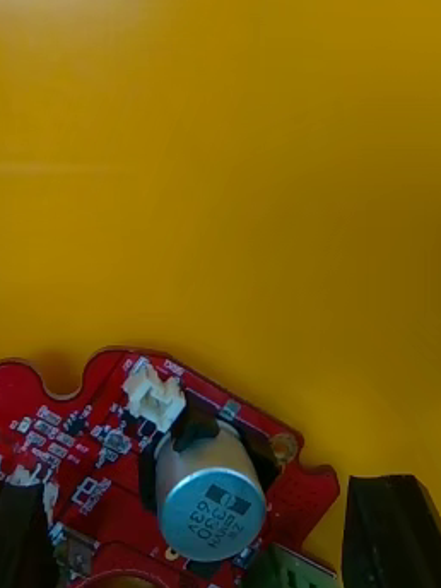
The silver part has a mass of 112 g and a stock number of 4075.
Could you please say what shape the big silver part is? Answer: The big silver part is cylindrical.
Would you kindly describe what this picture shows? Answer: A red circuit board with a large silver component and a white connector lies against a yellow background, with dark gripper fingers at the lower edges.
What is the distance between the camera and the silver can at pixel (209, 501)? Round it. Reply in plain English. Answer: In this image, the depth of the silver can at pixel (209, 501) is roughly 10 cm.
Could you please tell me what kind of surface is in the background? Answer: A plain yellow surface.
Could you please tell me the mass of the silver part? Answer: The silver part has a mass of 112 g.
